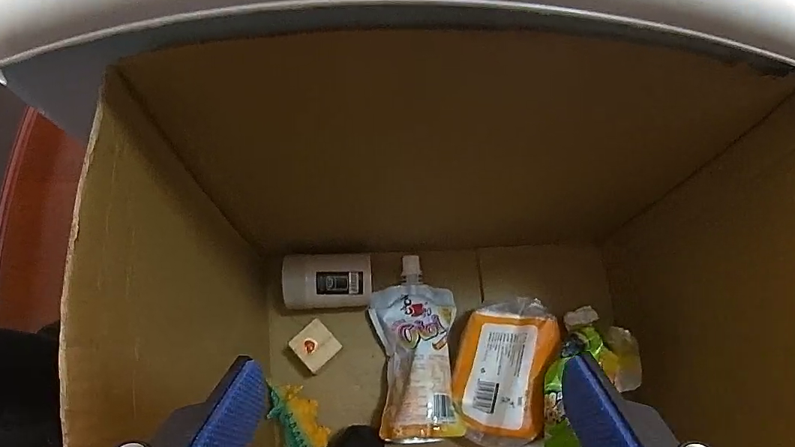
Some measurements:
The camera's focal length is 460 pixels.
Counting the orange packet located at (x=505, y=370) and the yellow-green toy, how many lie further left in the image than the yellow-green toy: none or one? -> none
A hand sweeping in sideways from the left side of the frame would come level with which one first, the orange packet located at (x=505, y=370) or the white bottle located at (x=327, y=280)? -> the white bottle
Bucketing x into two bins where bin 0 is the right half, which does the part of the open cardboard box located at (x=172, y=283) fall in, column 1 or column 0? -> column 1
